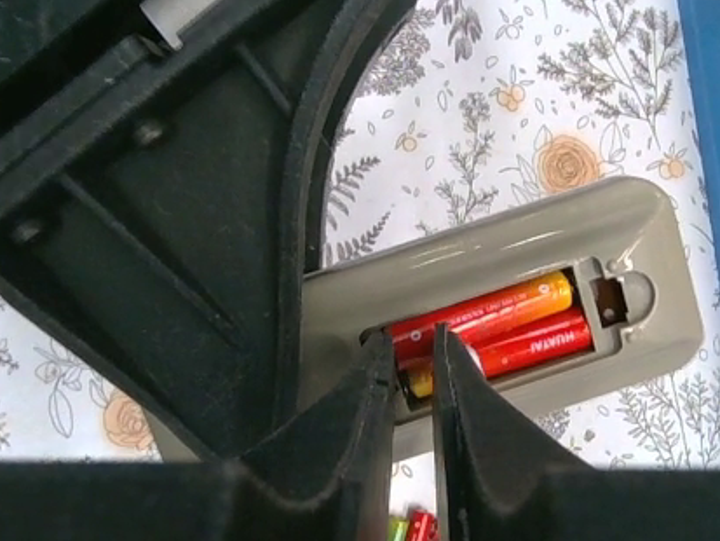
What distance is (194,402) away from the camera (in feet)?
0.48

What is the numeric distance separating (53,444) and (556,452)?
0.905 ft

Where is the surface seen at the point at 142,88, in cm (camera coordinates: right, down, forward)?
(-3.7, -3.1, 11.9)

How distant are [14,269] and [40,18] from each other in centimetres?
4.5

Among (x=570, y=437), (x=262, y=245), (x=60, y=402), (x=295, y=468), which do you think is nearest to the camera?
(x=295, y=468)

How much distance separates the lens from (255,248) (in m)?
0.14

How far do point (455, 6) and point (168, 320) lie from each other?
0.30 meters

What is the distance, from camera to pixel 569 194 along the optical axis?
15.1 cm

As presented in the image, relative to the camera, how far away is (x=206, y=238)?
0.450 ft

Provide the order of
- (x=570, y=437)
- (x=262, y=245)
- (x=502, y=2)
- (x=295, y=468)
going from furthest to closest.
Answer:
(x=502, y=2) → (x=570, y=437) → (x=262, y=245) → (x=295, y=468)

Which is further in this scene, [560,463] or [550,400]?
[550,400]

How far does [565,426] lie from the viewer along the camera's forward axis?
0.35m

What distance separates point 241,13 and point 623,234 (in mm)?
92

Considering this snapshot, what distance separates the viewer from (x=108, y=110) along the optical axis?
12.0 centimetres

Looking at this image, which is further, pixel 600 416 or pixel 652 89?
pixel 652 89

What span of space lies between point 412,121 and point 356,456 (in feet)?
0.95

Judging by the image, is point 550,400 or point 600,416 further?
point 600,416

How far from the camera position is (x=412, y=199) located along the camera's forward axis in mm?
353

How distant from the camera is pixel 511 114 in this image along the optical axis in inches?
14.65

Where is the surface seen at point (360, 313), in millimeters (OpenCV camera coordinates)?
(0, 9, 152)

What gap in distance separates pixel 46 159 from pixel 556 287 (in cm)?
10.4

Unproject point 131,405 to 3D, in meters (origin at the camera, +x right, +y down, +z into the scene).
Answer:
(-0.100, 0.060, 0.312)

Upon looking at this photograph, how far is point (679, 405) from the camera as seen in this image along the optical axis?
367 mm
